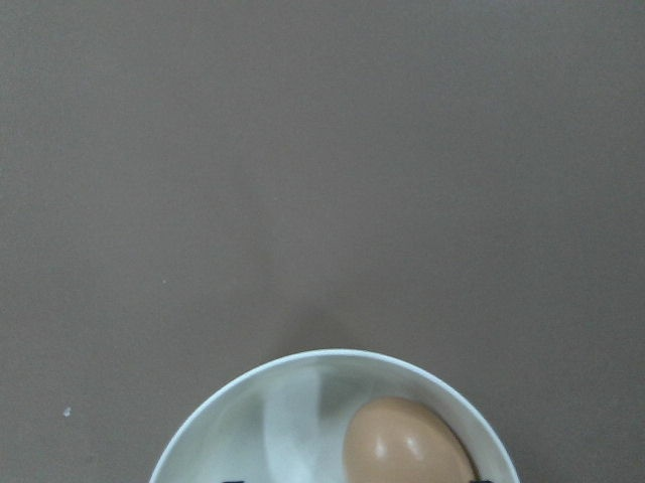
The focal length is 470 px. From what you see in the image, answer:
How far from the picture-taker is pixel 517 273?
205 millimetres

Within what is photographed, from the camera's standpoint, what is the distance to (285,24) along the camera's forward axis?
0.212m

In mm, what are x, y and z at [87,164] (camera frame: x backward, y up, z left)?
(-202, 34, 102)

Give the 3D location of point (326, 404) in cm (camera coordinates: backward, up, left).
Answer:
(-18.5, -6.4, -0.1)

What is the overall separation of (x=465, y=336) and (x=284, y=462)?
0.091m

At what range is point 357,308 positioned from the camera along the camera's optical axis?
20.0cm

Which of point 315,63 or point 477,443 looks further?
point 315,63

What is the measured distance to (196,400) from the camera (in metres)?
0.194

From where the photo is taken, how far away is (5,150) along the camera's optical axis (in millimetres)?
201

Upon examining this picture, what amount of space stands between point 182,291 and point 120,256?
3.0cm

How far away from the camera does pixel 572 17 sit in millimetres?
220

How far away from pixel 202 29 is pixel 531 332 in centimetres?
19.8

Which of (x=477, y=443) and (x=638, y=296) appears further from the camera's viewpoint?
(x=638, y=296)

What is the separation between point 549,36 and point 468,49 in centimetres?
4.0

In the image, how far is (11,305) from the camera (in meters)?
0.194

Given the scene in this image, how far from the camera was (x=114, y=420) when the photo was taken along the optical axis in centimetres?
19.1

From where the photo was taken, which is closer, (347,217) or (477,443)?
(477,443)

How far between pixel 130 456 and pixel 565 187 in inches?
8.63

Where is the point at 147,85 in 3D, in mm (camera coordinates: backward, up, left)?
(-206, 70, 77)

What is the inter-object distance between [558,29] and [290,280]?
171 millimetres

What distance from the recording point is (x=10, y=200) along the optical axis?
0.652 ft
